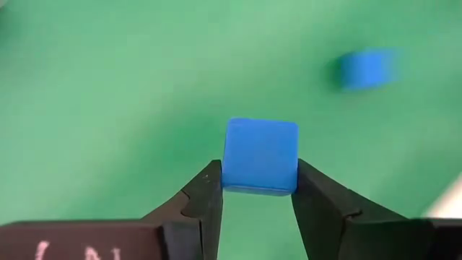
> Would the blue block @ column 260, row 159 go between two walls 2.1 in apart? (yes/no)
Yes.
> Could you estimate how far the blue block @ column 260, row 159 is from the camera?
3.7 in.
